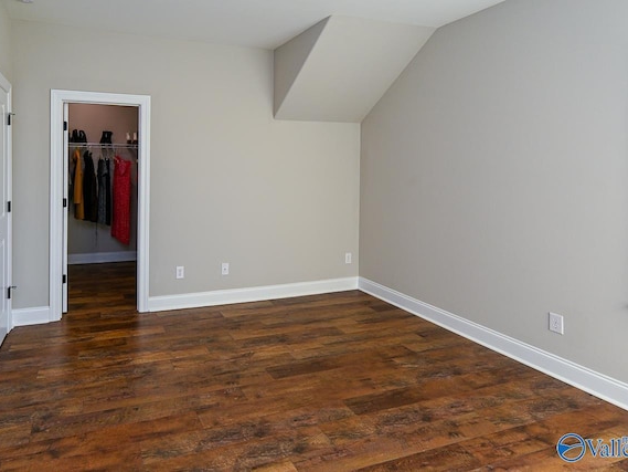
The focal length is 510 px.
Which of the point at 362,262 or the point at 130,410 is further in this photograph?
the point at 362,262

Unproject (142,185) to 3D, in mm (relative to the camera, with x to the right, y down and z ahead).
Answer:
(-1579, -469, 4734)

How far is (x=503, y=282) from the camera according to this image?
382 cm

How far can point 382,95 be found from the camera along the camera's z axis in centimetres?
520

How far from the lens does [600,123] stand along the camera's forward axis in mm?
3048

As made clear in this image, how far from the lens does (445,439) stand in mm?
2564

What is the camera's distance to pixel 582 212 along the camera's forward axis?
3189mm

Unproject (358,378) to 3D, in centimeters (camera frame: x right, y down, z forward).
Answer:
(29, 92, 333)

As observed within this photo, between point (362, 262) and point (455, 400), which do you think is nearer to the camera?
point (455, 400)

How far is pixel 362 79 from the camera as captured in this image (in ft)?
16.1

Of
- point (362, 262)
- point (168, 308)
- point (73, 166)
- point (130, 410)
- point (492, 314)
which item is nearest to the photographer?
point (130, 410)

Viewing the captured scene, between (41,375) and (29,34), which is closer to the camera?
(41,375)

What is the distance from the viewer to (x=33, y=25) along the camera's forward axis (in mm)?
4273

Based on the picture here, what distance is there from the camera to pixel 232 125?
5058 millimetres

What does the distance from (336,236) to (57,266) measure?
278 centimetres

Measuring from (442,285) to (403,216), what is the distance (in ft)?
2.76

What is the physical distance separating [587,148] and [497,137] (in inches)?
30.6

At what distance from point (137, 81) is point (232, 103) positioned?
2.93ft

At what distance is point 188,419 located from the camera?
2.74m

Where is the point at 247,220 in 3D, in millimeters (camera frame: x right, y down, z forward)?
(-676, -158, 5239)

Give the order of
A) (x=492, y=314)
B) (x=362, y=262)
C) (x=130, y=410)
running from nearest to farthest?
1. (x=130, y=410)
2. (x=492, y=314)
3. (x=362, y=262)

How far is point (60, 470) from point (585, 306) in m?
3.01

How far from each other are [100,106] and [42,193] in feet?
10.0
